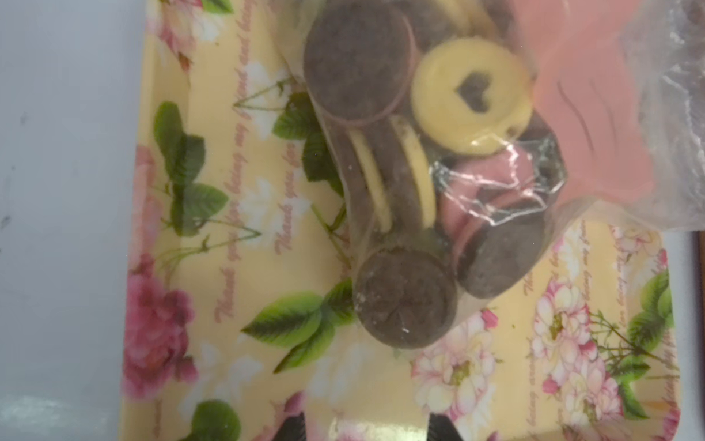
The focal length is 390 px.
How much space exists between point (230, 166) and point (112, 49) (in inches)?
1.83

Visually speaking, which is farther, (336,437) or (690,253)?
(690,253)

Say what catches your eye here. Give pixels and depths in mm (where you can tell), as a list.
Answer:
- clear zip bag (420, 134)
- flowered tray (205, 253): 118 mm
- cookies (361, 62)
- pink label (583, 80)

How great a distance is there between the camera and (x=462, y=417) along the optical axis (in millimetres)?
140

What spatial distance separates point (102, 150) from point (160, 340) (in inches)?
2.13

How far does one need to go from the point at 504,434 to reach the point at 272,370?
0.092 meters

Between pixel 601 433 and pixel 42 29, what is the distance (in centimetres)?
23.7

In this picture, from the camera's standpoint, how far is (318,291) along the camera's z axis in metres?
0.128

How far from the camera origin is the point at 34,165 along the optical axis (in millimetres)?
110

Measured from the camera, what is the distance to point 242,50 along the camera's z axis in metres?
0.130

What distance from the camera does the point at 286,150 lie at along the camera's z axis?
13.0 cm

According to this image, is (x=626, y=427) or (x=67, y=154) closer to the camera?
(x=67, y=154)

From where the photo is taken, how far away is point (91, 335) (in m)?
0.109

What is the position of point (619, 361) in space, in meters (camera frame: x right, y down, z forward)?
(0.121, 0.059, 0.170)

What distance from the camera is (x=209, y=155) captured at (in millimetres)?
123

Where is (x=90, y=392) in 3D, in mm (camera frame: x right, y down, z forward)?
(-70, 43, 108)

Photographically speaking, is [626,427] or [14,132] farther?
[626,427]

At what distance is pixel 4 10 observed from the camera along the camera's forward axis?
0.112 m
